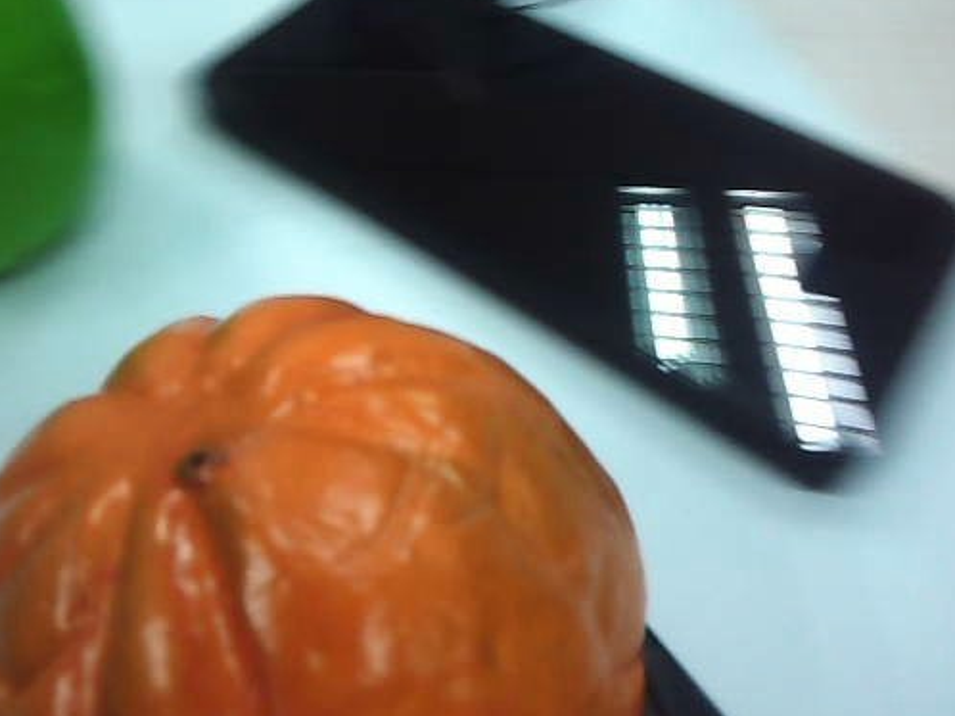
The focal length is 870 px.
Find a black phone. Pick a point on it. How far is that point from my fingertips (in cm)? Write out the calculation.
Where the fingertips would meet: at (313, 630), depth ≈ 9.6 cm
Black phone: at (595, 208), depth ≈ 18.5 cm
Forward = object depth - fingertip depth = 18.5 - 9.6 = 8.9 cm
Right of the fingertips ≈ 5.2 cm
Down from the fingertips ≈ -5.5 cm
Total distance = √(forward² + right² + down²) = √(8.9² + 5.2² + (-5.5)²) = 11.7 cm
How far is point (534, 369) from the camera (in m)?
0.174
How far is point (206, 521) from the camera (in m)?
0.075
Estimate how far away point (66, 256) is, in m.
0.196
